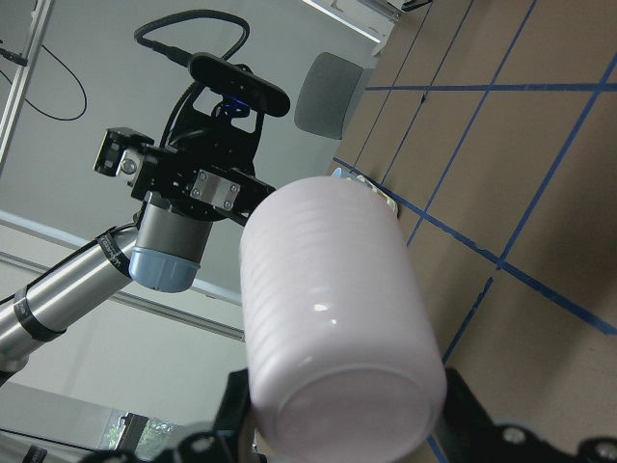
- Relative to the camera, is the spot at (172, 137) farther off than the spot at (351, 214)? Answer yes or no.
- yes
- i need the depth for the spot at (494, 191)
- About 65 cm from the camera.
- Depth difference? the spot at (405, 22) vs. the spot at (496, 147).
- Roughly 63 cm farther from the camera.
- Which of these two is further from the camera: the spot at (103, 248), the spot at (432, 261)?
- It would be the spot at (432, 261).
